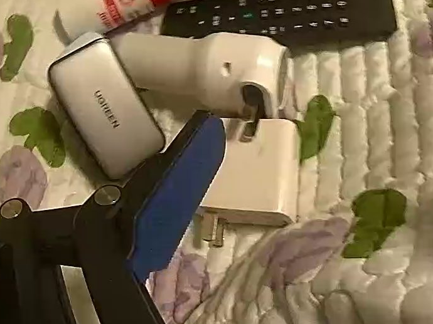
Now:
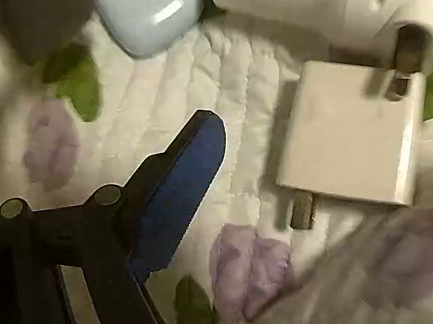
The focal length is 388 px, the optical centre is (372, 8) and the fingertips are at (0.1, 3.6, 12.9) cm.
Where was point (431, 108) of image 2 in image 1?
[308, 149]
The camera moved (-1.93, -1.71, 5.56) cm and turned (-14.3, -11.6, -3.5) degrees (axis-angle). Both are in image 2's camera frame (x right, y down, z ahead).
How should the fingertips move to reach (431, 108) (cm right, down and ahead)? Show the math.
In image 1: (308, 149)
Lens distortion: too large to triangulate
Estimated depth ~ 15.6 cm
Right of the camera ~ 2.5 cm
Down from the camera ~ 4.1 cm
Offset = (right, down, depth) - fingertips = (2.5, 4.1, 15.6) - (0.1, 3.6, 12.9) = (2.4, 0.5, 2.7) cm
Between the fingers? no
